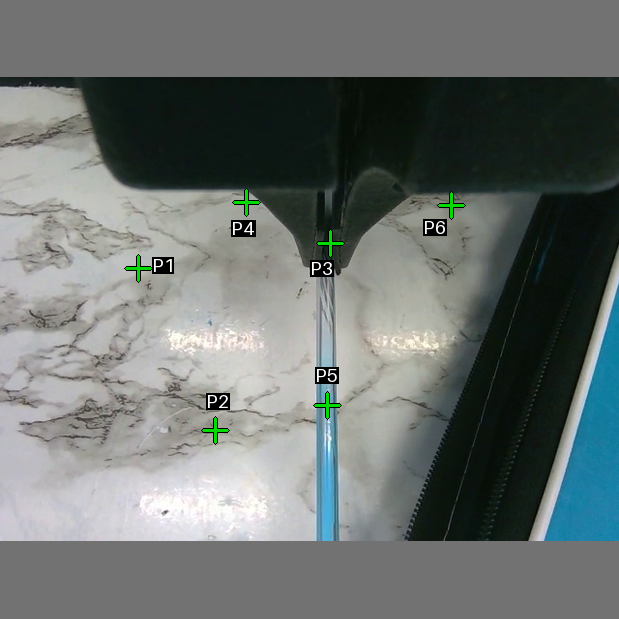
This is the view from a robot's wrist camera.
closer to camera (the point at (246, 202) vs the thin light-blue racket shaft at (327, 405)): the thin light-blue racket shaft at (327, 405)
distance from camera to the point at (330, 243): 12.2 cm
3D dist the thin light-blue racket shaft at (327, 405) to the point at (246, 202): 11.4 cm
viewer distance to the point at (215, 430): 15.9 cm
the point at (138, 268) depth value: 18.9 cm
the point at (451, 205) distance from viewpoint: 20.1 cm
